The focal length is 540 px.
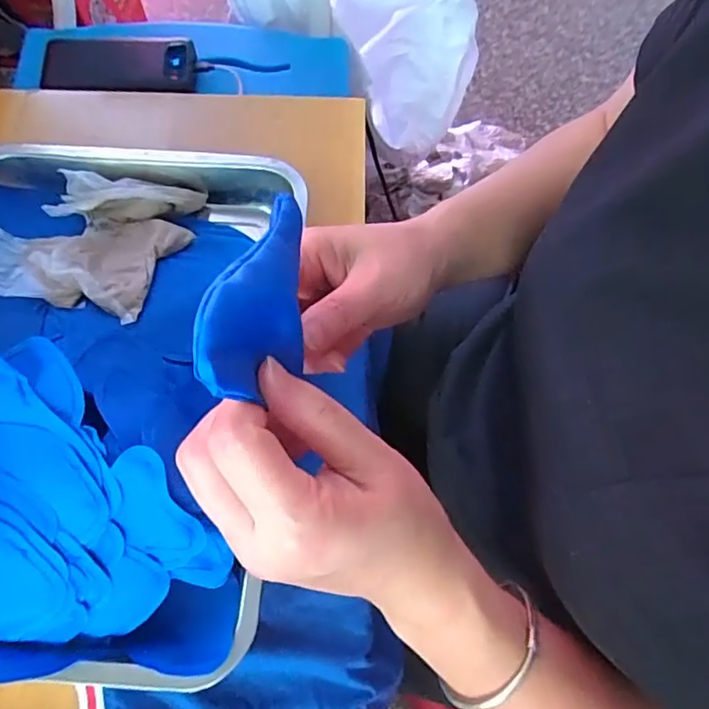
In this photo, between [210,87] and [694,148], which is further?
[210,87]

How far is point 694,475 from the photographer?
190 mm

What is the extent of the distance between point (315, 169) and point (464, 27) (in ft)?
1.142

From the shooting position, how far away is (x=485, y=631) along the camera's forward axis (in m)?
0.214

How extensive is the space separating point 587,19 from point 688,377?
6.147 ft

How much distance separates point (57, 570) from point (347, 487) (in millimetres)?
185

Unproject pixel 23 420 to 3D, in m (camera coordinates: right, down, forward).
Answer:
(-0.175, 0.035, 0.287)

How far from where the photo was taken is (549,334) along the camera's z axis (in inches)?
10.09

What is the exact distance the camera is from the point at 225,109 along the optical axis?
1.693 feet

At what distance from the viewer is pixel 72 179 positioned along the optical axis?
42.8 centimetres

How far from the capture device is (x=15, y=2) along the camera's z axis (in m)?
0.979

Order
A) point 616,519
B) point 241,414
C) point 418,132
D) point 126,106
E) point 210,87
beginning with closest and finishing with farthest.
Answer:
point 241,414 → point 616,519 → point 126,106 → point 210,87 → point 418,132

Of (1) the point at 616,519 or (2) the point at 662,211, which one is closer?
(1) the point at 616,519

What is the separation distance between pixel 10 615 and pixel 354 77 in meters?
0.673

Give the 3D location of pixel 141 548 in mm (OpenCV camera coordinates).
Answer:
(-115, 105, 296)

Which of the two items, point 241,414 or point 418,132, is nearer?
point 241,414

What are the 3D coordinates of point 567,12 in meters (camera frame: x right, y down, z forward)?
(0.645, -1.038, 1.651)

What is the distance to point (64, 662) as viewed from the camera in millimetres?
299

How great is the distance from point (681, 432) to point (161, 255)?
35.2 centimetres

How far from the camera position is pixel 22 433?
0.286 meters

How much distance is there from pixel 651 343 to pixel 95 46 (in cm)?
71.5

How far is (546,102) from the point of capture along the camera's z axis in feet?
4.437

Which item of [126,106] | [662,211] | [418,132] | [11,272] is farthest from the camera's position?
[418,132]
